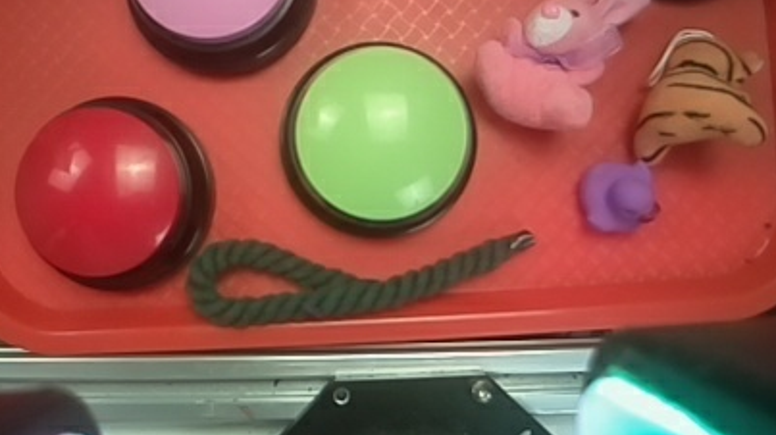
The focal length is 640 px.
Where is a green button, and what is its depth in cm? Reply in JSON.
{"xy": [382, 135], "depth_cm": 26.4}
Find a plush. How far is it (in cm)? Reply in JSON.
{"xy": [551, 52], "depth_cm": 27.0}
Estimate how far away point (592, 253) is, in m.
0.296
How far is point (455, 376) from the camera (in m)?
0.277
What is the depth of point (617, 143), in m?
0.297
